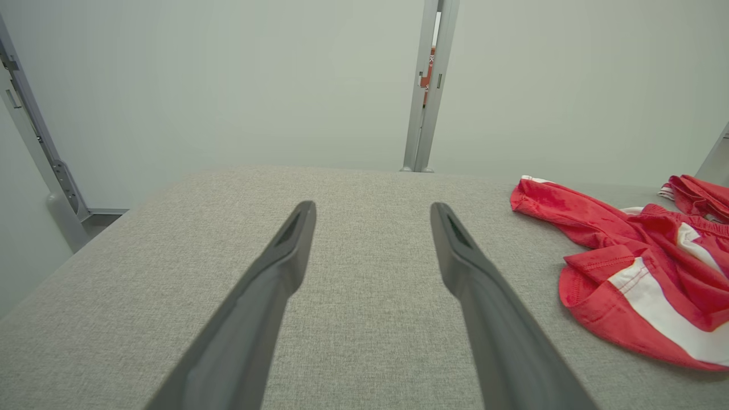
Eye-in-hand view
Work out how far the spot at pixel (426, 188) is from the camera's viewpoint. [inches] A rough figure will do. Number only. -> 17
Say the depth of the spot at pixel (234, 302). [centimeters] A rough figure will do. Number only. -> 7
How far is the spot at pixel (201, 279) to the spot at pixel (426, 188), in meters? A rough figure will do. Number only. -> 0.31
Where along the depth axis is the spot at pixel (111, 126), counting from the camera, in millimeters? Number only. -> 709
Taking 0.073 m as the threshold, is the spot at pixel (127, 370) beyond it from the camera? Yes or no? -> yes
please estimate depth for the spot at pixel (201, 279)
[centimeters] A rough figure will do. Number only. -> 25
